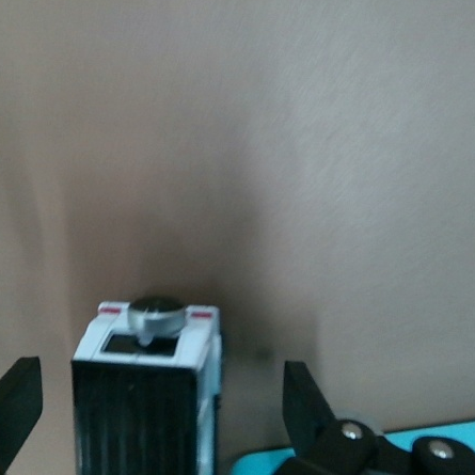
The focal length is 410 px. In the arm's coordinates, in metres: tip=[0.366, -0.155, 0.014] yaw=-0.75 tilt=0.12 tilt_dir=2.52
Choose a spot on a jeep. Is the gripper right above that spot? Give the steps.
Jeep: pixel (147, 389)
Spot straight below the gripper: (166, 370)
Error right in the picture ≈ 0.001 m
Error up in the picture ≈ 0.015 m (measured parallel to the ground, though from here the point appears below the landing spot)
Picture right, in the arm's axes = (cos(yaw), sin(yaw)) = (cos(-0.75), sin(-0.75)) = (0.732, -0.682)
Picture up, in the arm's axes = (-sin(yaw), cos(yaw)) = (0.682, 0.732)
Move = error right × picture right + error up × picture up = 0.001 × (0.732, -0.682) + 0.015 × (0.682, 0.732) = (0.011, 0.010) m
Goal = tip + move = (0.366, -0.155) + (0.011, 0.010) = (0.377, -0.145) m
Distance to move = √(0.011² + 0.010²) = 0.015 m
Lined up (within 0.02 m)? 0.015 < 0.02, so yes
